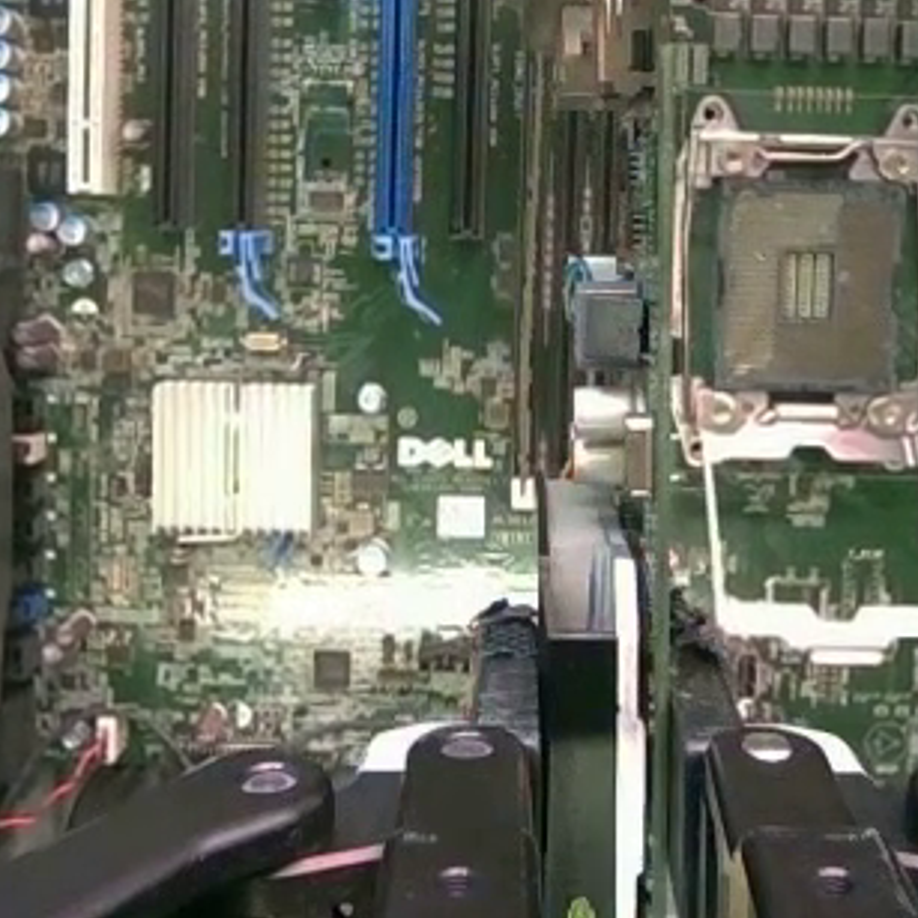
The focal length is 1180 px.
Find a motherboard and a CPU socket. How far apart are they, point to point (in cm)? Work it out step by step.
Motherboard: at (276, 91), depth ≈ 32.5 cm
CPU socket: at (808, 261), depth ≈ 32.9 cm
Offset across the image ≈ 15.5 cm
Depth offset = 32.9 - 32.5 = 0.4 cm
Total distance = sqrt(offset across the image^2 + depth offset^2) = sqrt(15.5^2 + 0.4^2) = 15.5 cm
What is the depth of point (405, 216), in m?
0.322
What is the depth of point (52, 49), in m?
0.323
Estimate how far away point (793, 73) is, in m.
0.327
